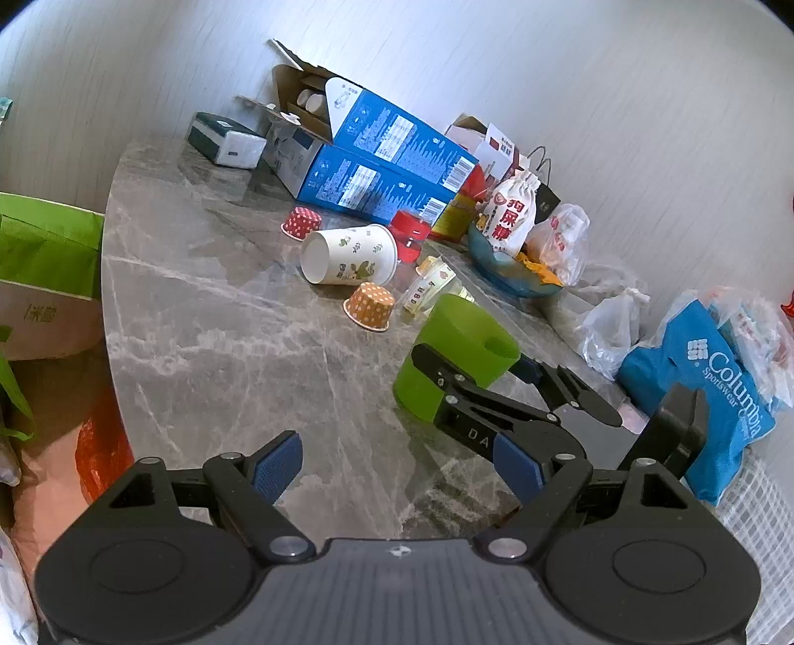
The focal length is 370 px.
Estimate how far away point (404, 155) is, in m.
0.553
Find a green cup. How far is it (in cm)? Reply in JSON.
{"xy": [470, 350], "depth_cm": 23.5}
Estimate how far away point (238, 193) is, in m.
0.442
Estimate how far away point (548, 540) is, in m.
0.061
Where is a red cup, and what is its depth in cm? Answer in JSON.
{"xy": [301, 220], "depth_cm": 40.7}
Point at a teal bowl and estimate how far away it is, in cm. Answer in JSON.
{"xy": [497, 267], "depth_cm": 68.4}
